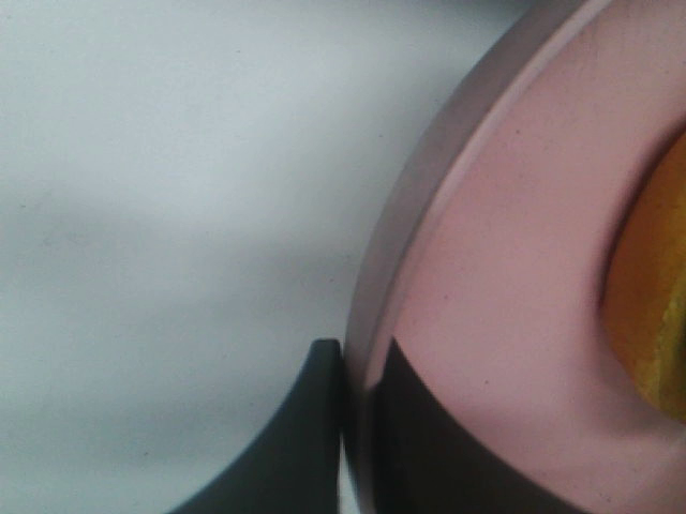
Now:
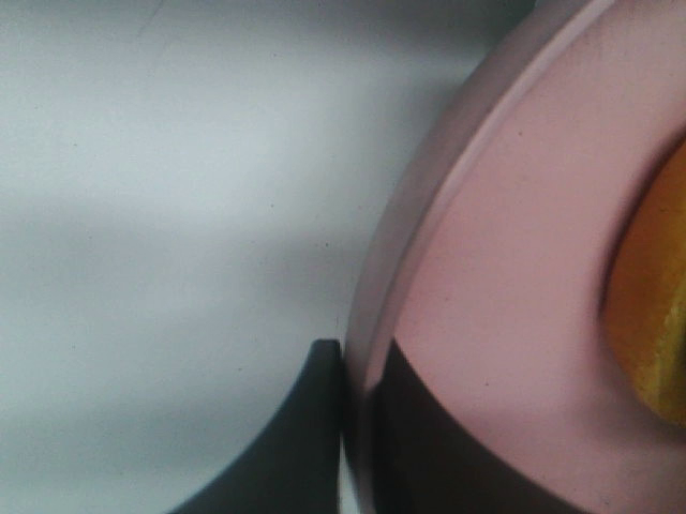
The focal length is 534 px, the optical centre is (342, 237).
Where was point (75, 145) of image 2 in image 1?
[236, 51]
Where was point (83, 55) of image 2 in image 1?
out of view
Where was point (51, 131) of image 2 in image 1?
[220, 35]
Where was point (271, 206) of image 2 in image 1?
[377, 135]
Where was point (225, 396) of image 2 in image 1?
[318, 300]
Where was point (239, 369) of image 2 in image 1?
[332, 278]
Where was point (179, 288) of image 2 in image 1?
[296, 195]
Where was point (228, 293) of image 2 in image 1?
[333, 208]
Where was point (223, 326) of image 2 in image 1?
[325, 236]
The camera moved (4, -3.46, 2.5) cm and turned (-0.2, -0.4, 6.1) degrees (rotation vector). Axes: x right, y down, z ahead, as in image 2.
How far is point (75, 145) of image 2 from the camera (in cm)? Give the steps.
In image 1: (236, 51)
Lens distortion: small
Without the rotation = (236, 51) rotated by (0.2, 0.4, -6.1) degrees = (220, 61)
Disparity in x = 220 - 75 = 145 px
Pixels from centre = 220 - 342 = -122 px
Depth = (focal length × move right - pixels from centre × move ahead) / disparity = (534 × 4 - (-122) × 2.5) / 145 = (2136 - (-305)) / 145 = 2441 / 145 = 16.8 cm
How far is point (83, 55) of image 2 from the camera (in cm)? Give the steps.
In image 1: out of view, so can't triangulate
Depth ≈ 16.7 cm
